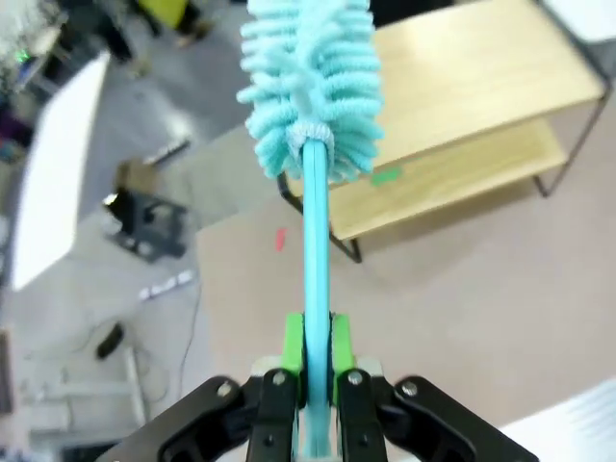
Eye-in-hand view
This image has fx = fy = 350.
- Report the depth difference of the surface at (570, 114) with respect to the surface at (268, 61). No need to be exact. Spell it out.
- forty-six centimetres
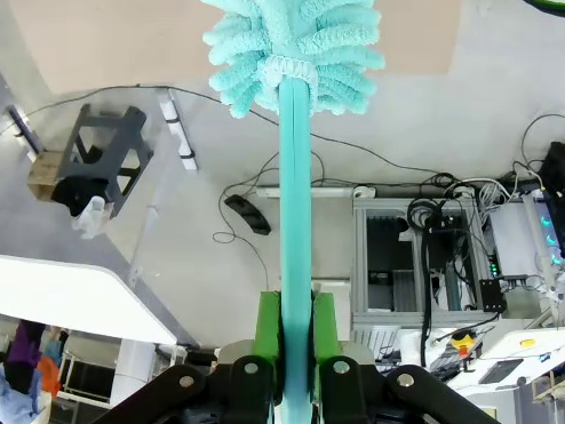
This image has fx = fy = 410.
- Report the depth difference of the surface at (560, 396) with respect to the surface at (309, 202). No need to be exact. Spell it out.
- two hundred eighty-nine centimetres
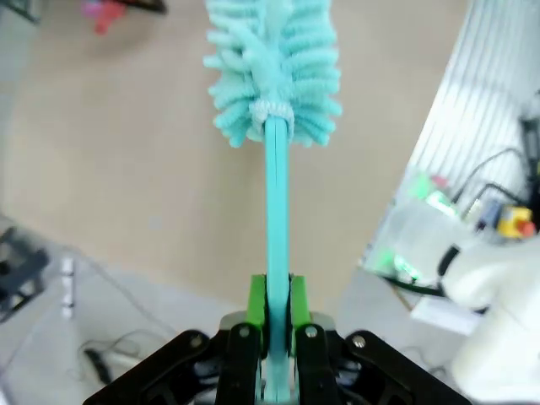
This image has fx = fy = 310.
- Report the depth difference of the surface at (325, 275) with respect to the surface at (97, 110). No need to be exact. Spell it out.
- twelve centimetres
